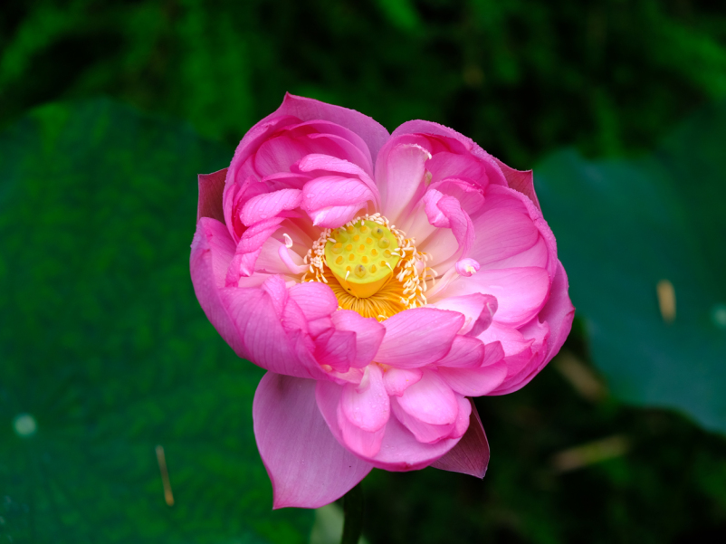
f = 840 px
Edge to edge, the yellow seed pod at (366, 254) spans 29 millimetres.
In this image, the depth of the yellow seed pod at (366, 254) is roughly 366 millimetres.
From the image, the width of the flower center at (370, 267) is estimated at 54 millimetres.
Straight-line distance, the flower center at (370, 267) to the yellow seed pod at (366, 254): 6 millimetres.
